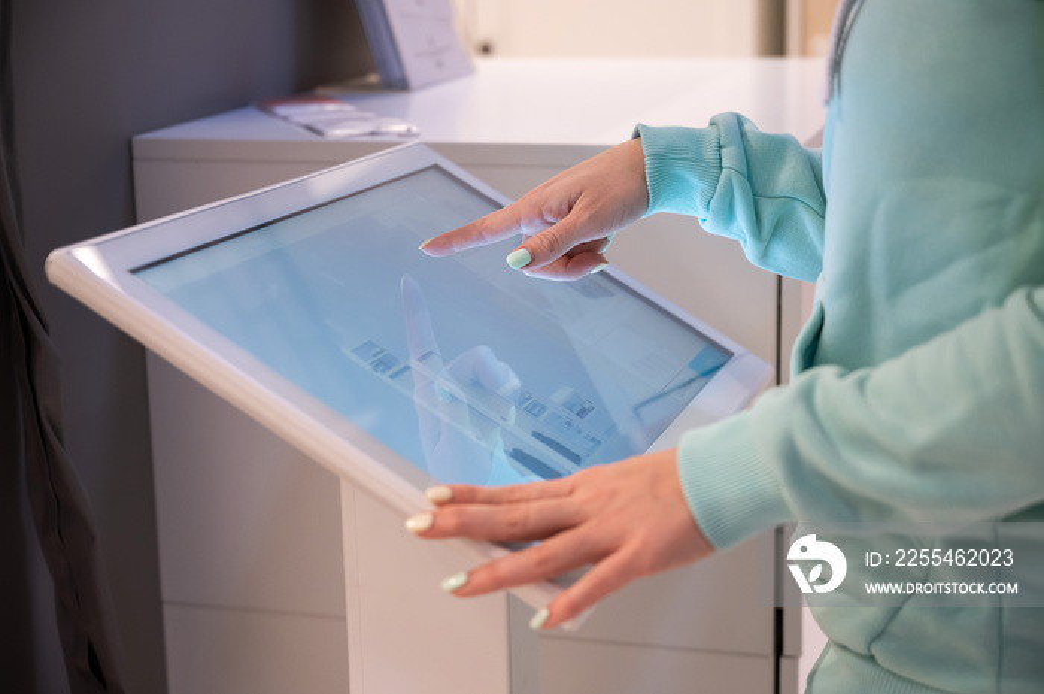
* **distance from the small monitor at <406, 330> to the spot at <421, 245> (m):** 0.123
* **the small monitor camera distance (m):** 1.129
* **the spot at <421, 245> camera range (m):** 1.234
